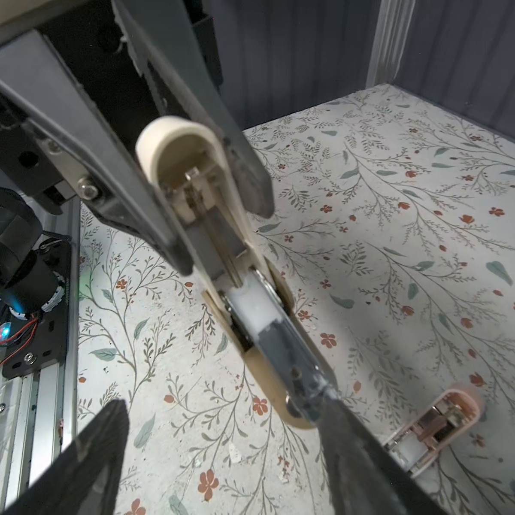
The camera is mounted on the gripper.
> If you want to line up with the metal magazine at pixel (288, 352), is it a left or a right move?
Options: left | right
right
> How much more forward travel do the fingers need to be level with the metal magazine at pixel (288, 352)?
0.011 metres.
